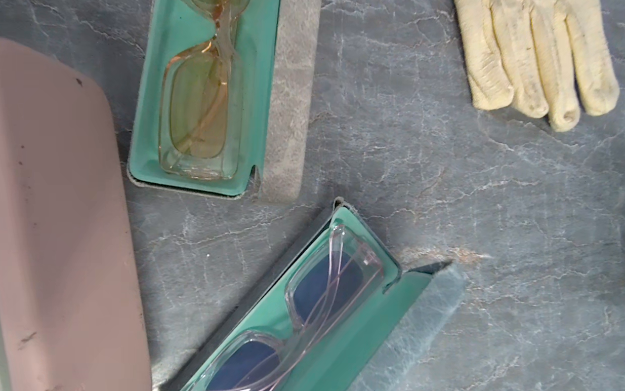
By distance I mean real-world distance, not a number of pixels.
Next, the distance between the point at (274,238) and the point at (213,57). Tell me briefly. Somewhere around 0.105 metres.
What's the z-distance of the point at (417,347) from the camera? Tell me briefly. Somewhere near 0.154 metres.
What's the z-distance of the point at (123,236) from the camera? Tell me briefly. About 0.166 metres.
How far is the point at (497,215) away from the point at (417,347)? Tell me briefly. Somewhere around 0.157 metres.
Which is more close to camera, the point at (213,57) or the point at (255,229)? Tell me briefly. The point at (213,57) is nearer the lens.
